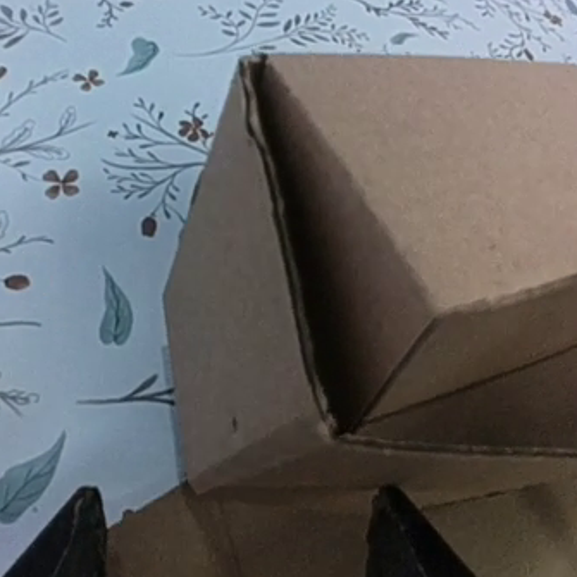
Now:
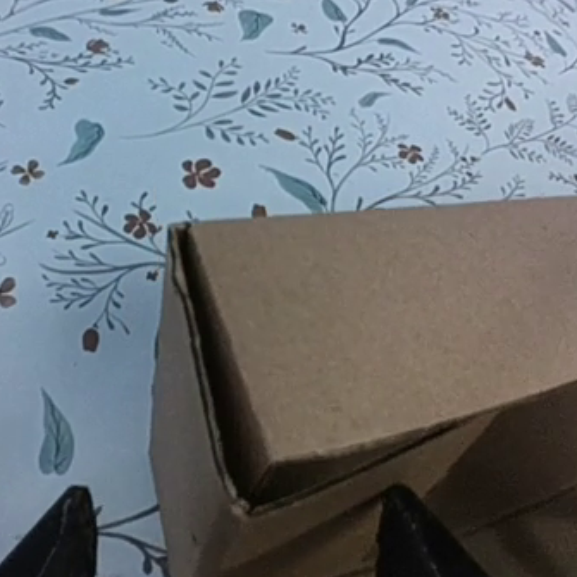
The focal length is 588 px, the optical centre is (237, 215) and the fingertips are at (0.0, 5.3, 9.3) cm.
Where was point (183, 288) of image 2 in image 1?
[260, 138]
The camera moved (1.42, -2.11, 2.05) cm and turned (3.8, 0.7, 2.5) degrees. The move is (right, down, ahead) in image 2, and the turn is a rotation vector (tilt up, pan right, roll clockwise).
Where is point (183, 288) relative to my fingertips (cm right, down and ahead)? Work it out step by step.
Same point in image 1: (260, 138)
Lens distortion: small
Corrected for the turn = (260, 138) rotated by (-3.8, -0.7, -2.5) degrees = (250, 177)
Disparity in y = 177 - 288 = -111 px
Pixels from centre = 177 - 215 = -38 px
Depth = (focal length * move down - pixels from centre * move ahead) / disparity = (588 * (-2.11) - (-38) * 2.05) / (-111) = (-1240.68 - (-77.9)) / (-111) = -1162.78 / (-111) = 10.5 cm
Right of the camera = (x - centre x) * depth / focal length = (183 - 237) * 10.5 / 588 = -1.0 cm
Down from the camera = (y - centre y) * depth / focal length = (288 - 215) * 10.5 / 588 = 1.3 cm
From the fingertips = (right, down, depth) - fingertips = (-1.0, 1.3, 10.5) - (0.0, 5.3, 9.3) = (-1.0, -4.0, 1.2) cm
Is that point where the fingertips would close? no
